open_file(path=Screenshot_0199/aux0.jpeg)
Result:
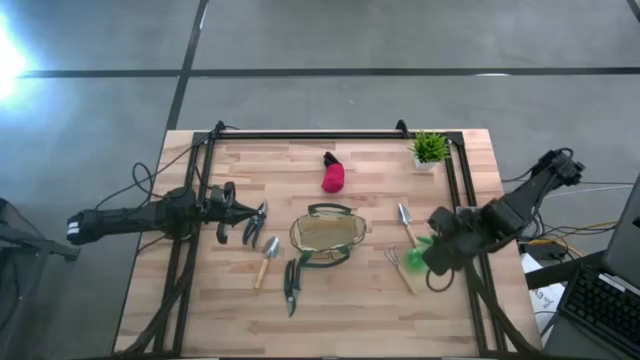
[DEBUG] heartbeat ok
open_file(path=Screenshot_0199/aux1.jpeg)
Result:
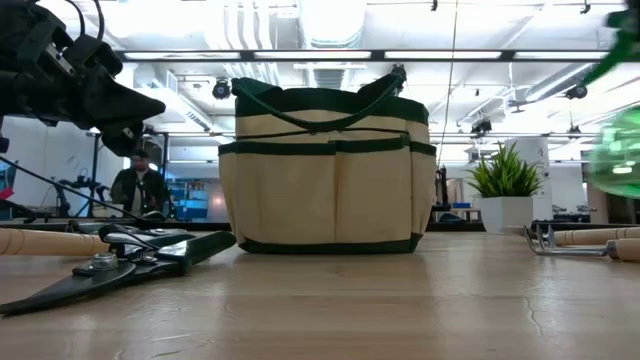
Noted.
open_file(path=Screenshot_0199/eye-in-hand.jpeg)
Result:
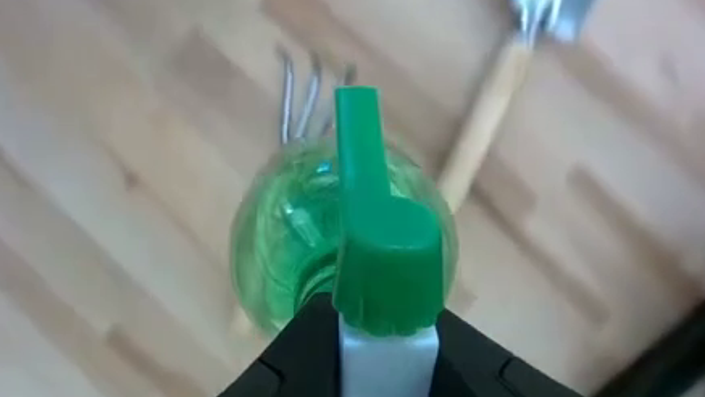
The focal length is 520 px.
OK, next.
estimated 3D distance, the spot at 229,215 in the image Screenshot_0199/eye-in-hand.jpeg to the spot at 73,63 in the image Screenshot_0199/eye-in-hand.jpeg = 0.13 m
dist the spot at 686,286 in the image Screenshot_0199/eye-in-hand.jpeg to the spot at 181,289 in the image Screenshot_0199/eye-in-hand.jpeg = 0.28 m
